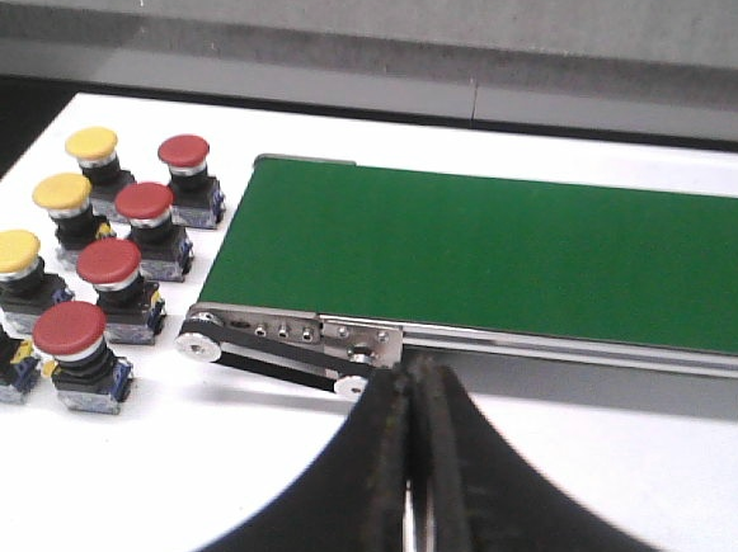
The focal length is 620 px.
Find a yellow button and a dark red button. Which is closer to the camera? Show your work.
Yellow button: at (66, 190), depth ~ 43.7 cm
Dark red button: at (69, 328), depth ~ 35.6 cm
Comparison: 35.6 < 43.7
Closer: dark red button
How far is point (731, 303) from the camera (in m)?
0.393
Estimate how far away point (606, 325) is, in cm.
37.8
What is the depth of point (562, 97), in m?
0.598
